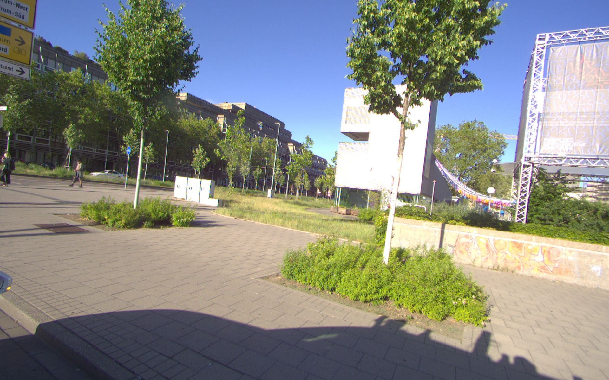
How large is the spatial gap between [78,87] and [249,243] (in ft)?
188

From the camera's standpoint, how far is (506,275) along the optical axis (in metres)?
7.15

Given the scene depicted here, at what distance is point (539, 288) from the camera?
625cm

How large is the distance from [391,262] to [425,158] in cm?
2857

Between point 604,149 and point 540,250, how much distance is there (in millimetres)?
7780

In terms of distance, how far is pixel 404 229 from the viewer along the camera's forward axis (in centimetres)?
880

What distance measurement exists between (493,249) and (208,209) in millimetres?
12018

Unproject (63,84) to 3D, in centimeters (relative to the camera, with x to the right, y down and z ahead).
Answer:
(-3820, -1731, 4927)

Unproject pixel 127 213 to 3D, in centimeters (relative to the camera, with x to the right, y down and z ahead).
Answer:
(-443, 37, 775)

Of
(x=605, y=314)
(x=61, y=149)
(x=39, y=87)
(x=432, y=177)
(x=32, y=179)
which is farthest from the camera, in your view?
(x=61, y=149)

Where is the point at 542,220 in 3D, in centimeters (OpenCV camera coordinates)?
(1049, 95, 1390)

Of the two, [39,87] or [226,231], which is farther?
[39,87]

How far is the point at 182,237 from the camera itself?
24.0 feet

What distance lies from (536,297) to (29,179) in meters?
29.9

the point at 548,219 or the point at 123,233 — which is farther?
the point at 548,219

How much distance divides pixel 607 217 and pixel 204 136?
73.3m

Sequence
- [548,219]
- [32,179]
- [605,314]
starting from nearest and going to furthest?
1. [605,314]
2. [548,219]
3. [32,179]

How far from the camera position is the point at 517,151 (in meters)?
17.0

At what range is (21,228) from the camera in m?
6.57

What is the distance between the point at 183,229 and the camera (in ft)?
27.3

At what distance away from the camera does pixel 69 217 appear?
27.9 feet

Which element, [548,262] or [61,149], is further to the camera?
[61,149]

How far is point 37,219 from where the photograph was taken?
750cm
